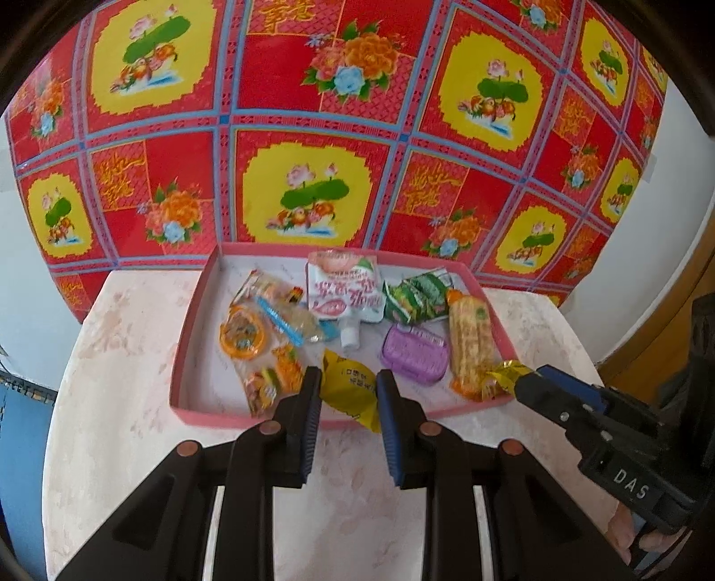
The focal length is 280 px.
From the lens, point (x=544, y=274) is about 34.9 cm away.
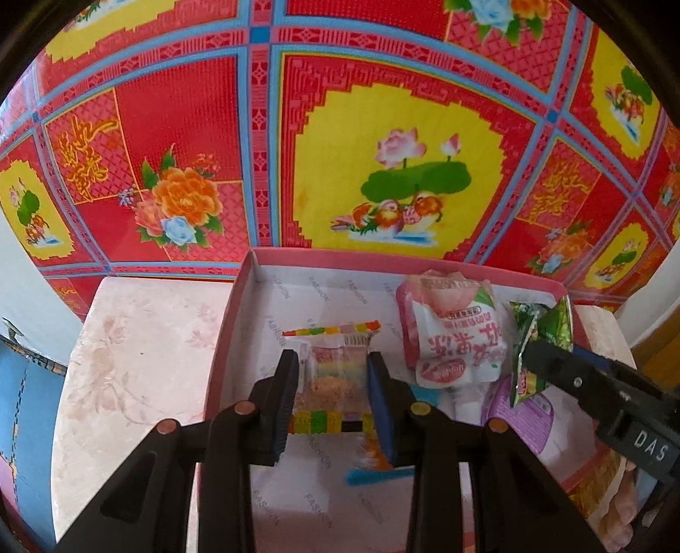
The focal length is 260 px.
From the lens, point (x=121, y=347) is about 12.6 cm away.
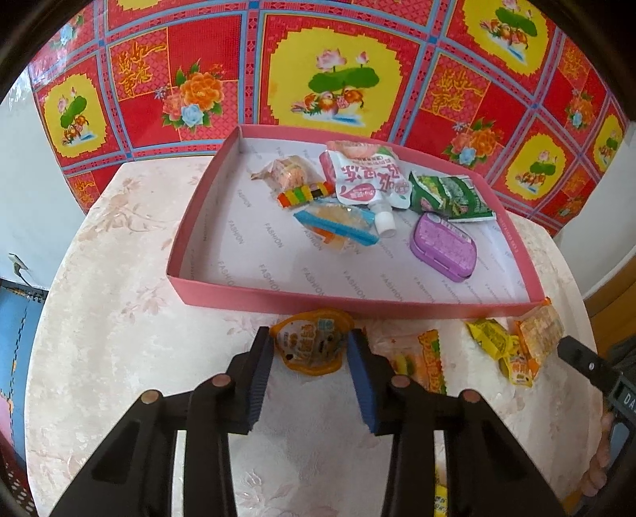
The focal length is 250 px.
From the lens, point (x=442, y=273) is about 16.6 cm away.
